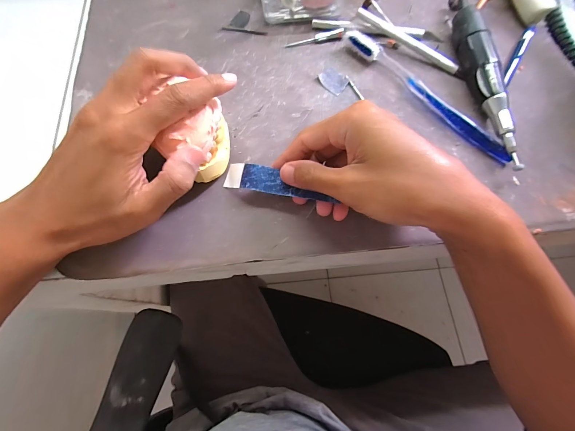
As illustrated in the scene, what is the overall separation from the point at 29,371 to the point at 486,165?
2.668 feet

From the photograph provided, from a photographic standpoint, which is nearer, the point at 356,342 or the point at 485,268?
the point at 485,268

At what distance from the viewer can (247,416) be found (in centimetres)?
33.9

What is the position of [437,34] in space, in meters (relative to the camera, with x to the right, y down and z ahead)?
(0.160, -0.194, 0.303)

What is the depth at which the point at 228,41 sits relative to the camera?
11.53 inches

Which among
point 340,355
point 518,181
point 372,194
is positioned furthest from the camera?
point 340,355

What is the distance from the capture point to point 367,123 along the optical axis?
0.564 ft

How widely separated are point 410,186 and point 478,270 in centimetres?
7.5

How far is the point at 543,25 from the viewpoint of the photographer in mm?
312

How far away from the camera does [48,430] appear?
599 mm

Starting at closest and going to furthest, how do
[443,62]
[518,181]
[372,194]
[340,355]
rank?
[372,194] < [518,181] < [443,62] < [340,355]

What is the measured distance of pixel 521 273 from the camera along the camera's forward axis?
16.1 centimetres

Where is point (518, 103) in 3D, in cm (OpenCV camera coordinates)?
(22.6, -10.9, 27.7)

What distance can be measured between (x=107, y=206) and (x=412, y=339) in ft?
2.00

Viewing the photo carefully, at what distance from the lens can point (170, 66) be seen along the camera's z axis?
194 mm

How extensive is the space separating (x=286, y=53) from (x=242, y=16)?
69 millimetres

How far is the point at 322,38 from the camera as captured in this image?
0.958ft

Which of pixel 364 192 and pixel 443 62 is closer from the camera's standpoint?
pixel 364 192

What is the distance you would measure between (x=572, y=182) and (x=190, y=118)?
0.32 metres

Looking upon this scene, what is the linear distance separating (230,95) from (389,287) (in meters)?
0.89

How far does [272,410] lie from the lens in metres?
0.38

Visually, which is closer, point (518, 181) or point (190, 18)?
point (518, 181)

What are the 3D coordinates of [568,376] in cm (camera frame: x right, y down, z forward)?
(17.3, 10.0, 17.5)
